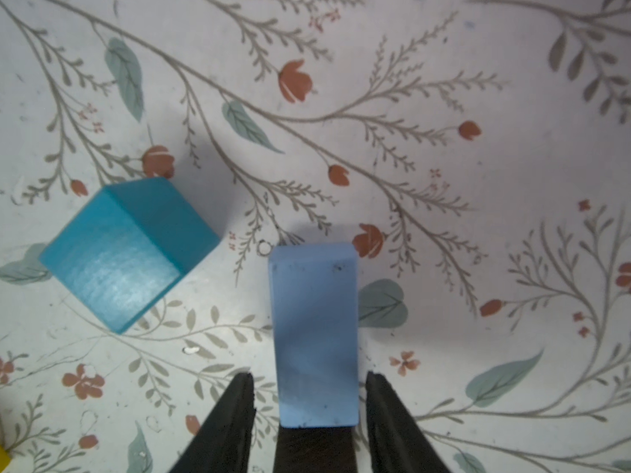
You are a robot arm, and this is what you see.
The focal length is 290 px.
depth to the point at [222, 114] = 93 mm
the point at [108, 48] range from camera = 88 mm
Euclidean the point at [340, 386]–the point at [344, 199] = 62 mm
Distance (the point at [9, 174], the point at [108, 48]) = 56 mm
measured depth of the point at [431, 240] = 103 mm
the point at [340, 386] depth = 102 mm
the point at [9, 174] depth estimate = 99 mm
